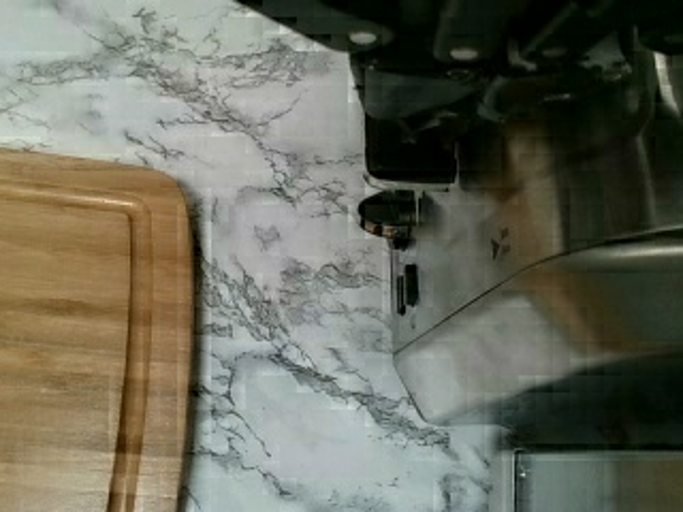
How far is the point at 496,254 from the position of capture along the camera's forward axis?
17.0cm

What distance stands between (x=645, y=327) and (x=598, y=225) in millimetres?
24

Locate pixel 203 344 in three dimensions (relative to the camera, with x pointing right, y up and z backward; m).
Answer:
(-0.062, -0.040, -0.293)

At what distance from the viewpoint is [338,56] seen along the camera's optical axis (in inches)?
13.62

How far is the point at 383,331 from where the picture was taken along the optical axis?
12.06 inches

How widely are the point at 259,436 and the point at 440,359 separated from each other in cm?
10.3

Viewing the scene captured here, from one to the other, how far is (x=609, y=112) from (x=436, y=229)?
0.269ft

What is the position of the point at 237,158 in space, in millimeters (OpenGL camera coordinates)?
(-51, 48, -322)

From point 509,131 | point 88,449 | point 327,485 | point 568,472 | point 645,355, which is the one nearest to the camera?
point 645,355

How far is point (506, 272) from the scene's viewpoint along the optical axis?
16.5 centimetres

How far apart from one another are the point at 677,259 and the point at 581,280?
1.9 centimetres

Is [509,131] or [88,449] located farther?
[88,449]

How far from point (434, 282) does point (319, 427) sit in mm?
103

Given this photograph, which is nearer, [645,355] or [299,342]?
[645,355]

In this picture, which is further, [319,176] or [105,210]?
[319,176]

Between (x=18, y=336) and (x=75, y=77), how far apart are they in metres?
0.134

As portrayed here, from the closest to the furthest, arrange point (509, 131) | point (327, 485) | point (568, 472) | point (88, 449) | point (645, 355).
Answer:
1. point (645, 355)
2. point (509, 131)
3. point (568, 472)
4. point (88, 449)
5. point (327, 485)

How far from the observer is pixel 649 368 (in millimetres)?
152

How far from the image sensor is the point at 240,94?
13.07 inches

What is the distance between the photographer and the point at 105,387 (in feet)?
0.869

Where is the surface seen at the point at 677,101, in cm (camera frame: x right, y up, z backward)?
(7.2, 3.3, -14.5)

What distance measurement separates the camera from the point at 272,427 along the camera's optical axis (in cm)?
28.7

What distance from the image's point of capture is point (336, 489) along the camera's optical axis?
0.283m
